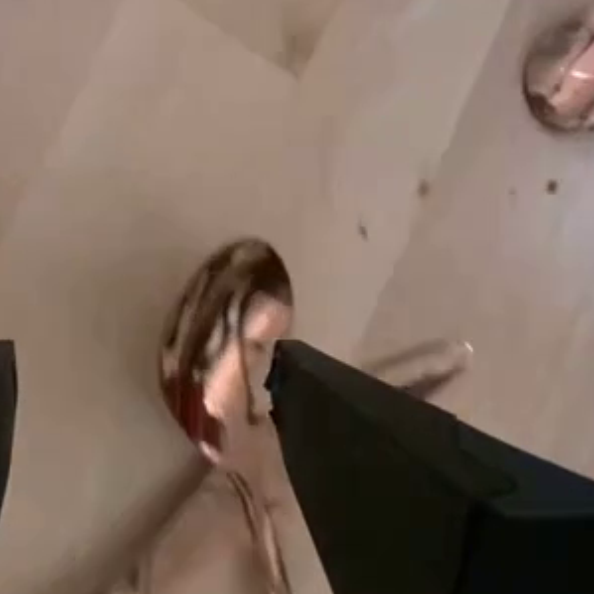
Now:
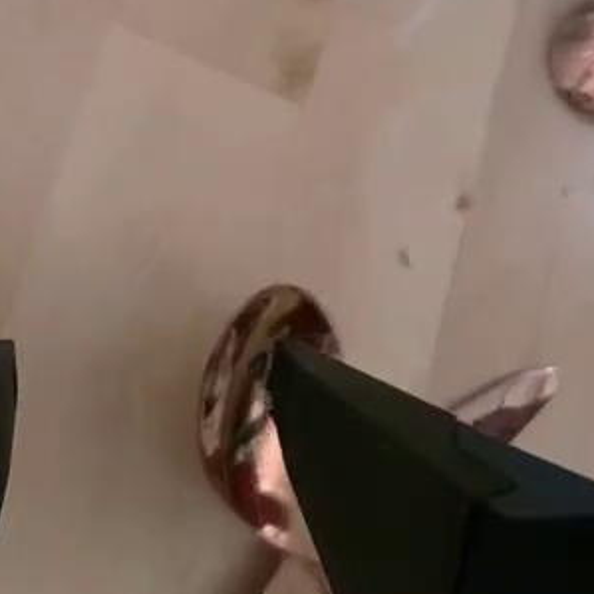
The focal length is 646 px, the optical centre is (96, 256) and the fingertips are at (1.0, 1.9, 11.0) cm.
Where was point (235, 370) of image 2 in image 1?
[201, 307]
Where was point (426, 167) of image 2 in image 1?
[396, 152]
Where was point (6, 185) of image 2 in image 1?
[19, 114]
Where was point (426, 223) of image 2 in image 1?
[387, 202]
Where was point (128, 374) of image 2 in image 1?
[105, 297]
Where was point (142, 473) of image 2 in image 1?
[106, 383]
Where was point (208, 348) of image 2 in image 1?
[180, 281]
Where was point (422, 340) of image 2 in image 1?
[364, 305]
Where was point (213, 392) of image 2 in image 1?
[179, 323]
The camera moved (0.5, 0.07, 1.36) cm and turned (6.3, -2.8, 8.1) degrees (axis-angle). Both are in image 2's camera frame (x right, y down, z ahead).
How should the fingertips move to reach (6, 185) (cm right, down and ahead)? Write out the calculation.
Match in image 1: (19, 114)
Lens distortion: small
With the camera's turn undone = (19, 114) rotated by (-6.3, 2.8, -8.1) degrees = (38, 197)
Parallax in x = 38 - 6 = 32 px
Pixels from centre = 38 - 96 = -58 px
Depth = (focal length · move right - pixels from centre · move ahead) / parallax = (646 · 0.5 - (-58) · 1.36) / 32 = (323 - (-78.88)) / 32 = 401.88 / 32 = 12.6 cm
Right of the camera = (x - centre x) · depth / focal length = (6 - 96) · 12.6 / 646 = -1.8 cm
Down from the camera = (y - centre y) · depth / focal length = (185 - 256) · 12.6 / 646 = -1.4 cm
From the fingertips = (right, down, depth) - fingertips = (-1.8, -1.4, 12.6) - (1.0, 1.9, 11.0) = (-2.8, -3.3, 1.6) cm
Between the fingers? no
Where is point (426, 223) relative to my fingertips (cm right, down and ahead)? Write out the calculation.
Match in image 1: (387, 202)
Lens distortion: small
With the camera's turn undone = (387, 202) rotated by (-6.3, 2.8, -8.1) degrees = (418, 229)
Parallax in x = 418 - 426 = -8 px, too small to triangulate
Depth by eye ≈ 14.7 cm
Right of the camera = (x - centre x) · depth / focal length = (426 - 96) · 14.7 / 646 = 7.5 cm
Down from the camera = (y - centre y) · depth / focal length = (223 - 256) · 14.7 / 646 = -0.8 cm
From the fingertips = (right, down, depth) - fingertips = (7.5, -0.8, 14.7) - (1.0, 1.9, 11.0) = (6.5, -2.7, 3.7) cm
Between the fingers? no
